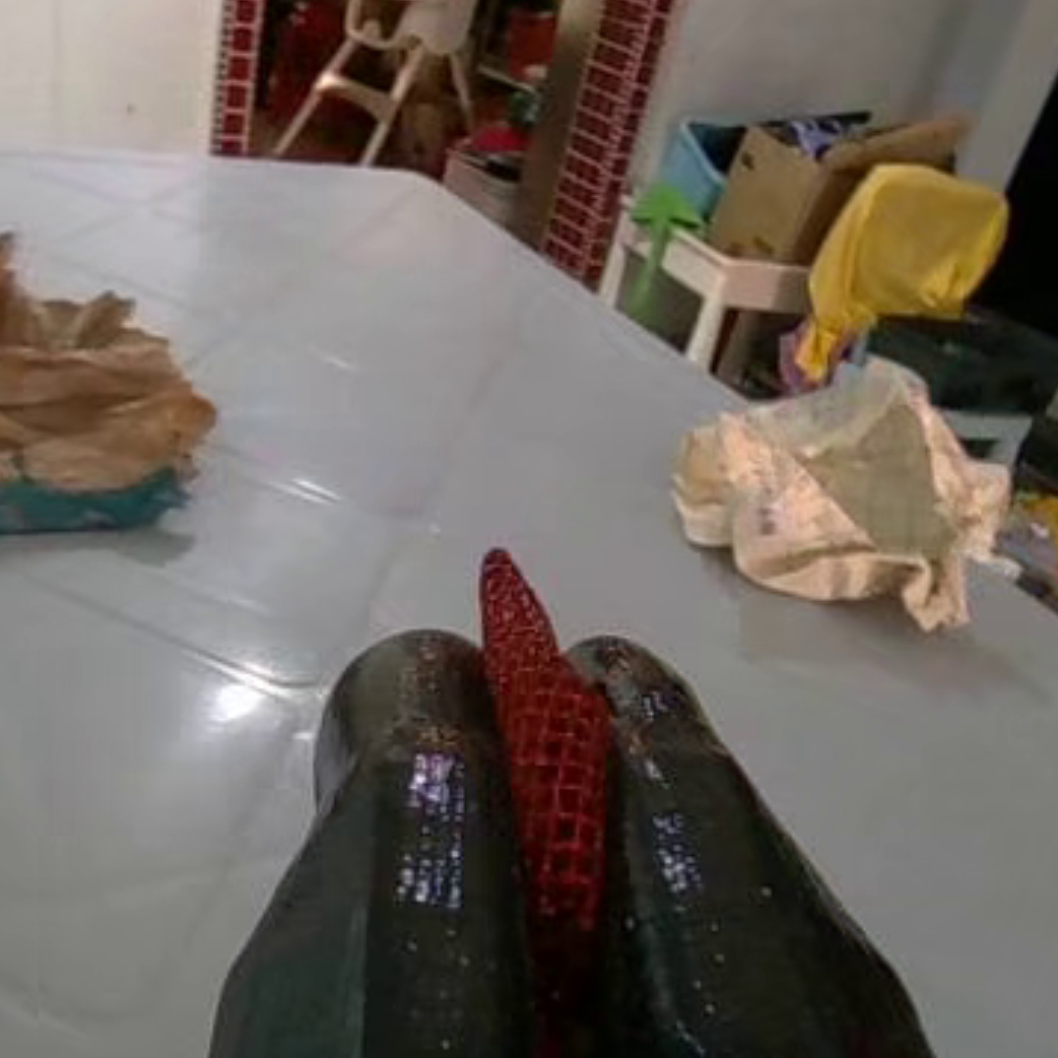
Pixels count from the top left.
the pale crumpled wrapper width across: 12 centimetres
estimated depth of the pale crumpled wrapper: 44 centimetres
